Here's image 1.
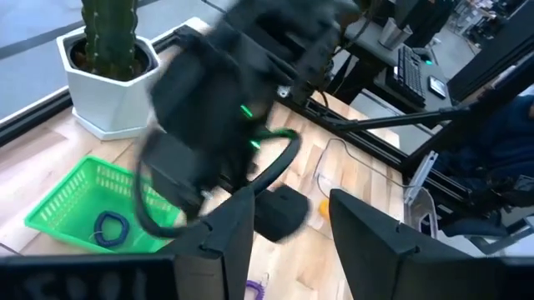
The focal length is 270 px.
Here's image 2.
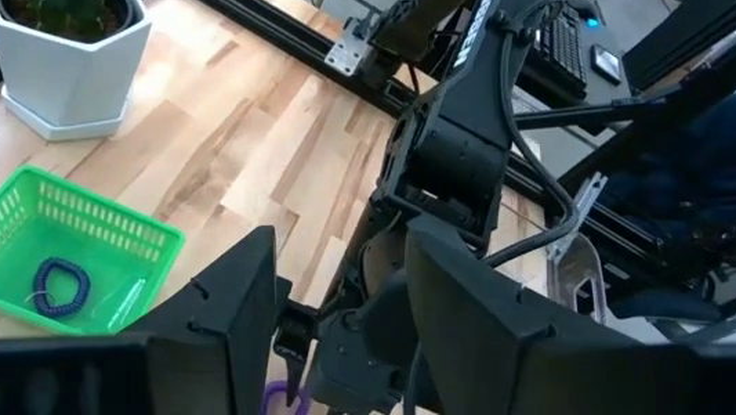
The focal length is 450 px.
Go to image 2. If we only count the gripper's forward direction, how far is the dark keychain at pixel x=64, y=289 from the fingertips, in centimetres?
23.0 cm

